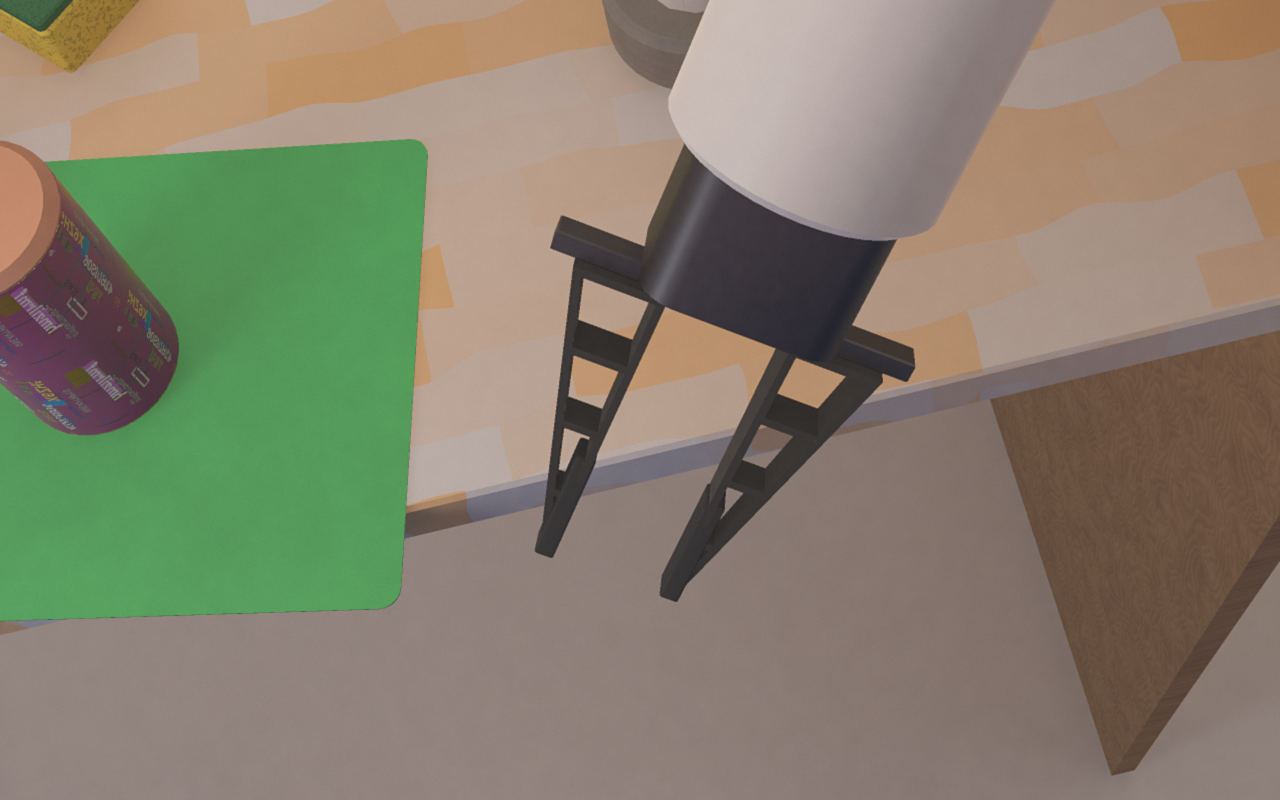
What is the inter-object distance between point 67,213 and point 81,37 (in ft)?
0.614

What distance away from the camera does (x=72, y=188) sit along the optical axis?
0.740 m

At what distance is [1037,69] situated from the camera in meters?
0.708

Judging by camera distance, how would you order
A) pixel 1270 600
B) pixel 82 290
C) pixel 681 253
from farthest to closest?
pixel 1270 600 > pixel 82 290 > pixel 681 253

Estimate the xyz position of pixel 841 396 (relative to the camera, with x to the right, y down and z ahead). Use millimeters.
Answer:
(55, -1, 472)

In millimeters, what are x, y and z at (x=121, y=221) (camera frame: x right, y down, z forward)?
(-219, -75, 730)

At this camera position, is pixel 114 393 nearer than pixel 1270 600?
Yes

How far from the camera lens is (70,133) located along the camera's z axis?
2.470ft

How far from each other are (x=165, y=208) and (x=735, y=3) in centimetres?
40.1

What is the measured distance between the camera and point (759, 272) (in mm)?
427

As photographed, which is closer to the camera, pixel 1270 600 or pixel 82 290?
pixel 82 290

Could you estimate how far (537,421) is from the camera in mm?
671

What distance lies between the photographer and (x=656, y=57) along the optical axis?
70.3 cm

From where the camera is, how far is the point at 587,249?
0.449 metres

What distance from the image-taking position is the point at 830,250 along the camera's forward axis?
16.61 inches

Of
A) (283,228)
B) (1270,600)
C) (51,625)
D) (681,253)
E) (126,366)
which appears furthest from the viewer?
(51,625)

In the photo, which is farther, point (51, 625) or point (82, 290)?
point (51, 625)

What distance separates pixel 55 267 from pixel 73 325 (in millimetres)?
31

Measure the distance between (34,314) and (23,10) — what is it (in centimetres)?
19.7

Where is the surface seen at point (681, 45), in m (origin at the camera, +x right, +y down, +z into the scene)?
(0.017, -0.142, 0.693)

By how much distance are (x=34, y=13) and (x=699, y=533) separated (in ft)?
1.365

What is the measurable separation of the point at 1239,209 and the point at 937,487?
0.928 metres

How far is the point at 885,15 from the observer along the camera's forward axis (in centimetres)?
37.5
